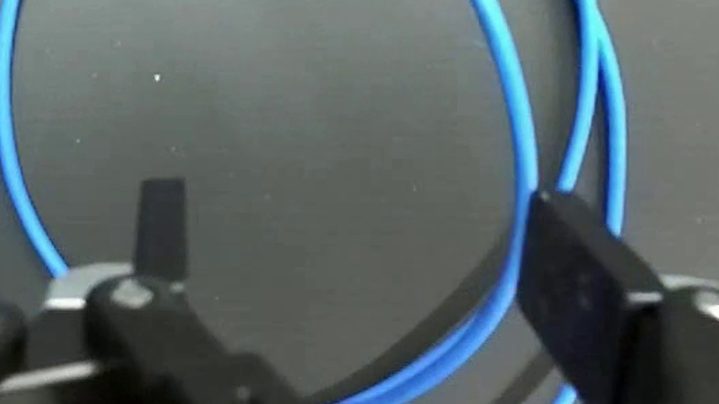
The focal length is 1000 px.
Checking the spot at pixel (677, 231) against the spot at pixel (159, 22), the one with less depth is the spot at pixel (159, 22).
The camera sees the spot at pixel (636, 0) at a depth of 0.39 m.
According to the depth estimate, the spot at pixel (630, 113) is 0.40 m from the camera.
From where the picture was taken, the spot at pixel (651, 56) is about 0.39 m away.
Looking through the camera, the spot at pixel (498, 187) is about 0.39 m away.
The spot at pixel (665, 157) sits 0.40 m from the camera.
